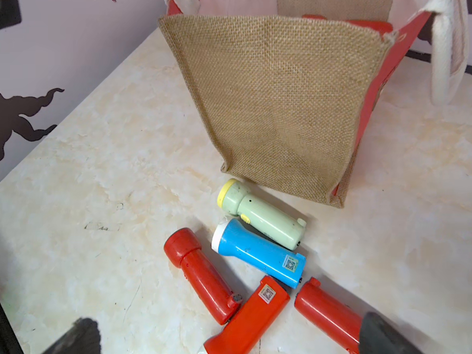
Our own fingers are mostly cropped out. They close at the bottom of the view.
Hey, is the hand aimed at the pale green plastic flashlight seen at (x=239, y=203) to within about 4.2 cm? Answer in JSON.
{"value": false}
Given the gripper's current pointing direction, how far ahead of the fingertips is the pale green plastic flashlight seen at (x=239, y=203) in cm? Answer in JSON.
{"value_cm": 25.0}
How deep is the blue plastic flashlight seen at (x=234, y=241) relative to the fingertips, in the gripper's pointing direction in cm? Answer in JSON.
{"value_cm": 20.8}
